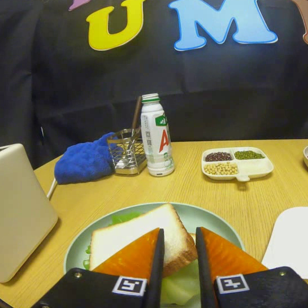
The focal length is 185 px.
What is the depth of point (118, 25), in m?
0.531
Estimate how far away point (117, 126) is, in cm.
71.9
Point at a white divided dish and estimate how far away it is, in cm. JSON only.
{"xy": [237, 164], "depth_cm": 40.1}
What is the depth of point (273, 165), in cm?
39.9
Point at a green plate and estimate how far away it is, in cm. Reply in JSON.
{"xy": [209, 219], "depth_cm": 22.3}
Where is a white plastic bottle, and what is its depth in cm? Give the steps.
Position in the image: (157, 136)
Opposite edges: (142, 137), (168, 133)
Span in the image = √((168 - 142)² + (137 - 133)²) = 26 px
Physical span ≈ 5.9 cm
Distance = focal length × physical span / span in the image = 185 × 5.9 / 26 = 42.0 cm
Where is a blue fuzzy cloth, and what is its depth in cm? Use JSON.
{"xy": [84, 160], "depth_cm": 41.5}
